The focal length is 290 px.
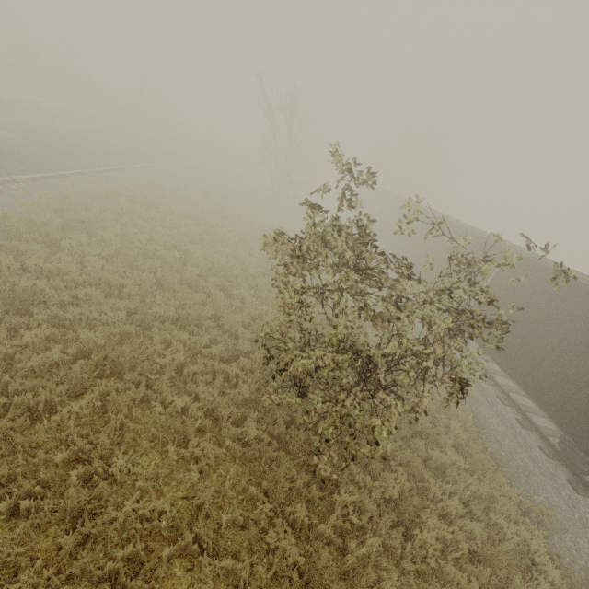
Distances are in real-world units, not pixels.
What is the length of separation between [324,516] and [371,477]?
1.66 m

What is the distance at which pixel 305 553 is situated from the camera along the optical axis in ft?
15.0

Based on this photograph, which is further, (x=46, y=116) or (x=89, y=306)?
(x=46, y=116)

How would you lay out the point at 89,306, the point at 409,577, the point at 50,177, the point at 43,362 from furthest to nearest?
the point at 50,177, the point at 89,306, the point at 43,362, the point at 409,577

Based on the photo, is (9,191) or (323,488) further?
(9,191)

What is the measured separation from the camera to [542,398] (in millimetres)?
9039

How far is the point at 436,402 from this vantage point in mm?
9438

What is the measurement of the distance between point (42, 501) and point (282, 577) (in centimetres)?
360

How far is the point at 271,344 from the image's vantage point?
9.26m

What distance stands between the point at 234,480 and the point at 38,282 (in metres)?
6.67

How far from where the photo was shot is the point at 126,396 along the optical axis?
5484 millimetres

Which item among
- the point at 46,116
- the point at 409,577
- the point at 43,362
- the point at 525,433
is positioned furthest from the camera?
the point at 46,116

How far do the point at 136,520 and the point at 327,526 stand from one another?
10.1 ft

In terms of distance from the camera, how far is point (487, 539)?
6516 millimetres

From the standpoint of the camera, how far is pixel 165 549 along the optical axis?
170 inches

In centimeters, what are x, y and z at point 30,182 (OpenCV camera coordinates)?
(-1129, -479, 1261)

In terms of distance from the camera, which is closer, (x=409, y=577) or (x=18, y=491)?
(x=18, y=491)

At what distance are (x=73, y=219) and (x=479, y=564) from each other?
590 inches

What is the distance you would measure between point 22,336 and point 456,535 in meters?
9.77

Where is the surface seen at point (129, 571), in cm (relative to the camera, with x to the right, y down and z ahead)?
(-210, 352, 375)

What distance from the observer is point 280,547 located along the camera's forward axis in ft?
14.8

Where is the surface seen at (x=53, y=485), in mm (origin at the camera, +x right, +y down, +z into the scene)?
(-3655, 2900, 4473)

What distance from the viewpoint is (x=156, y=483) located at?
16.4 ft
